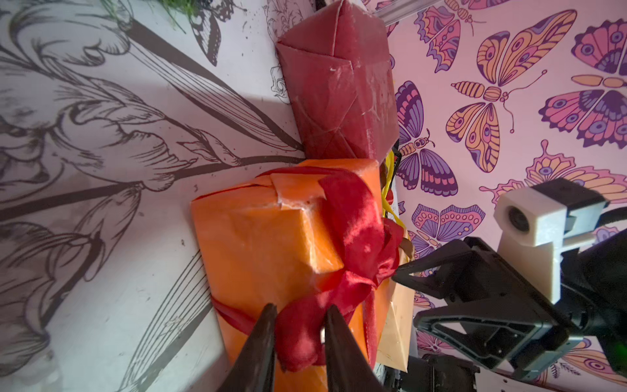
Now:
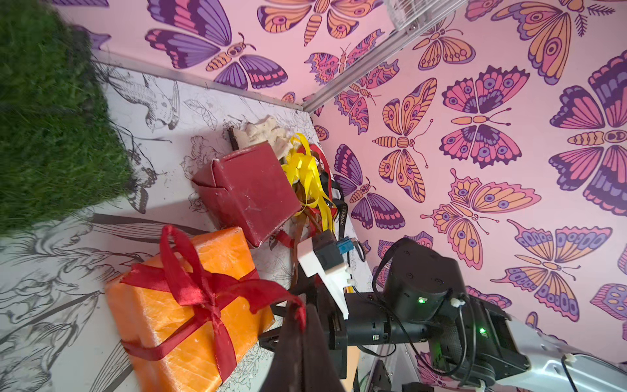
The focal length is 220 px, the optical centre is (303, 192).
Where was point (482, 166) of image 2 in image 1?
[587, 144]
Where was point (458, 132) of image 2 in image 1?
[574, 94]
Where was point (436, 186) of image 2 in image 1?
[515, 157]
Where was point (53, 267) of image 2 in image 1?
[46, 101]
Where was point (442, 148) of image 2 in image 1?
[543, 111]
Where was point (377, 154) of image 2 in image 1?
[452, 103]
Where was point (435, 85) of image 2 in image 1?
[571, 22]
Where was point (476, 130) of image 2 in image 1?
[602, 97]
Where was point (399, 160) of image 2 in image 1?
[478, 116]
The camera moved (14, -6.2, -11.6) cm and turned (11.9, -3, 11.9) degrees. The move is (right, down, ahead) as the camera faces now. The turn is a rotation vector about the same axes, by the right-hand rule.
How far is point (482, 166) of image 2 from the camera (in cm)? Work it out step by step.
In image 1: (587, 144)
Lens distortion: small
Corrected for the turn = (587, 144) rotated by (-11.9, 3, -11.9) degrees = (592, 129)
Disparity in x = 592 − 482 = 110 px
Pixels from centre = 592 − 303 = 289 px
Depth = (focal length × move right − pixels from centre × move ahead) / disparity = (220 × 14 − 289 × (-11.6)) / 110 = (3080 − (-3352.4)) / 110 = 6432.4 / 110 = 58.5 cm
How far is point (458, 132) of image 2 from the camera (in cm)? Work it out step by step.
In image 1: (574, 94)
Lens distortion: small, but non-square pixels can throw off triangulation
Depth by eye ≈ 59.5 cm
